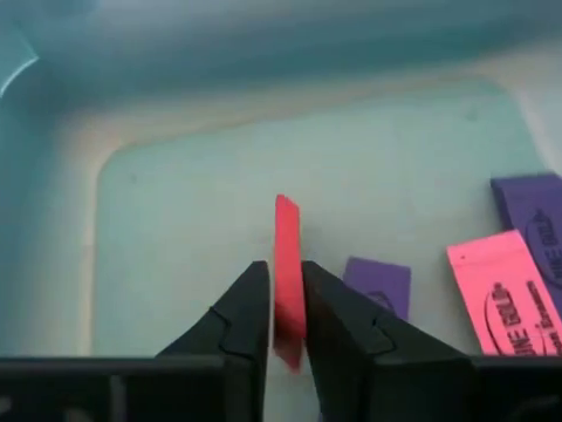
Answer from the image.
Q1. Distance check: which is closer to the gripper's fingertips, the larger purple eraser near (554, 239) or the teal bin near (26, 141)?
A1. larger purple eraser

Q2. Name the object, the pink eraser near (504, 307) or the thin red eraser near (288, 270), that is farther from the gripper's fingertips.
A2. pink eraser

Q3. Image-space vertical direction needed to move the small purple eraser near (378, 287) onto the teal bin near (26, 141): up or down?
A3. up

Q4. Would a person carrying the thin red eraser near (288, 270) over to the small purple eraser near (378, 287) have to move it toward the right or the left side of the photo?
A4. right

